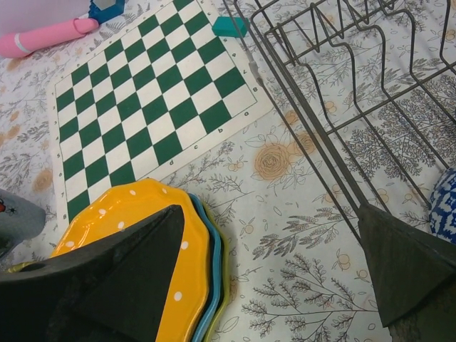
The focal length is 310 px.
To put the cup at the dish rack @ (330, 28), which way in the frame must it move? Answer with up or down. Up
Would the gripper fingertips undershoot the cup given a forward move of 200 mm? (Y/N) N
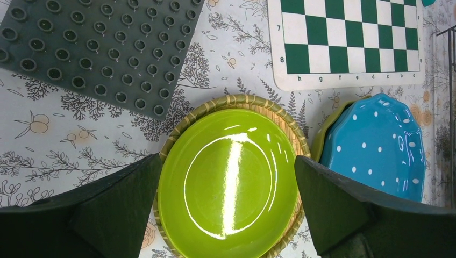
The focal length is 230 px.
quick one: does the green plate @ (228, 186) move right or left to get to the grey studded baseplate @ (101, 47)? Left
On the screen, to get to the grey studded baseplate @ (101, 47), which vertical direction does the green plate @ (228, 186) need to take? Up
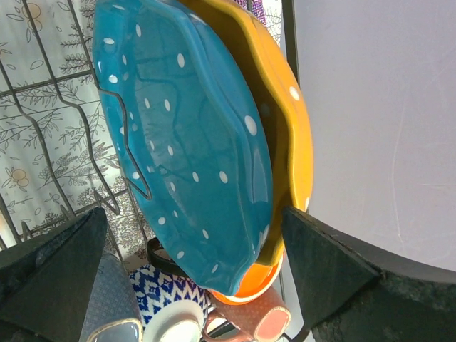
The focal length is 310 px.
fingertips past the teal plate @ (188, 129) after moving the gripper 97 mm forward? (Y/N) Y
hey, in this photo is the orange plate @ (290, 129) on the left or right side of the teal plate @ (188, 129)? Right
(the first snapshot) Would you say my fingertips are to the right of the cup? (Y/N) Y
